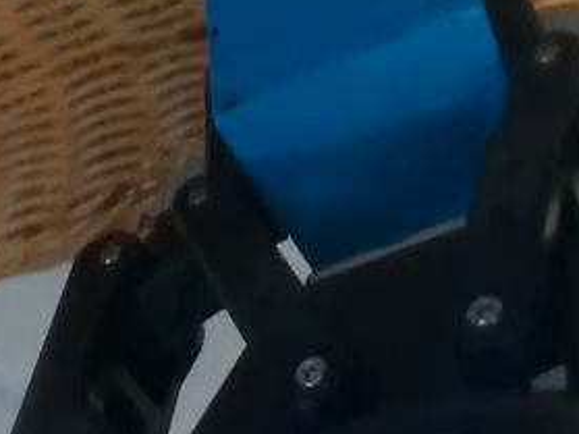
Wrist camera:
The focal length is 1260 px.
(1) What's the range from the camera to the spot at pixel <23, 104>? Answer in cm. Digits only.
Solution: 37.1
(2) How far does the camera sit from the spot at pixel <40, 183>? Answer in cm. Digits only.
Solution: 35.6
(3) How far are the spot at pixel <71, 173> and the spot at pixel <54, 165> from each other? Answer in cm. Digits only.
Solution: 0.7
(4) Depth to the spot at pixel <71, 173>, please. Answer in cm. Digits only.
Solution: 35.3
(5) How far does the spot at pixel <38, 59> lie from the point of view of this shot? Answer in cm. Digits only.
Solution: 36.5
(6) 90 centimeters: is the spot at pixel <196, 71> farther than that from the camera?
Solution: No.
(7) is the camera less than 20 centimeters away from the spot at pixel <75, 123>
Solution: No.
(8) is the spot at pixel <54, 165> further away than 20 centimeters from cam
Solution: Yes.
